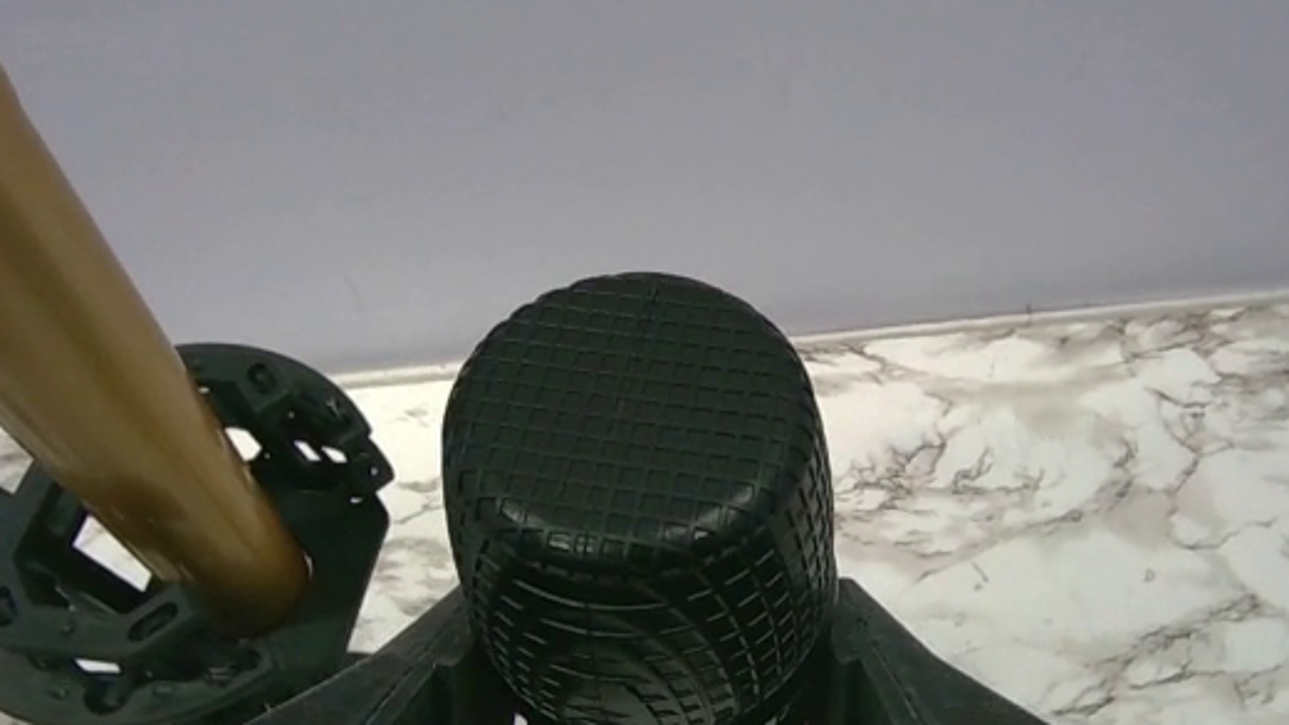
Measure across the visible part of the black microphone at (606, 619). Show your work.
Real span: about 4.0 cm
Edges: (473, 627), (829, 608)
Apparent span = sqrt((829 - 473)^2 + (627 - 608)^2) = 357 px
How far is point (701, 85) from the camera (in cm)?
44.8
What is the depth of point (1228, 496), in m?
0.524
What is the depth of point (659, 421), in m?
0.090
